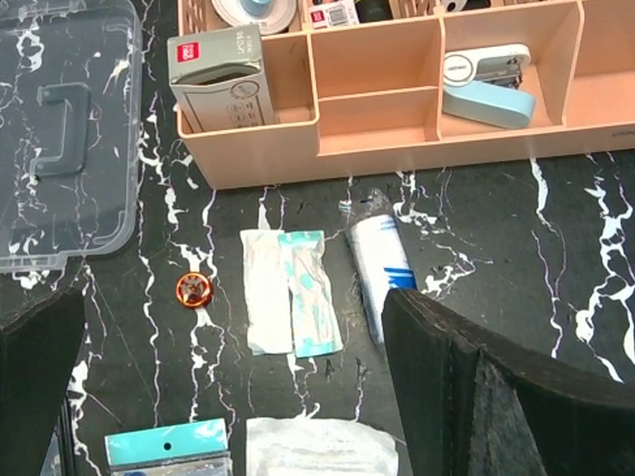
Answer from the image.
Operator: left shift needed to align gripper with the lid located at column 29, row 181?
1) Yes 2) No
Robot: 1)
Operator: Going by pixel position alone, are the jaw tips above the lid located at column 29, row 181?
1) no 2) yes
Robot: 1)
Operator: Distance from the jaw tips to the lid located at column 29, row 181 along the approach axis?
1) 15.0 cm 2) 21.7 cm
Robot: 2)
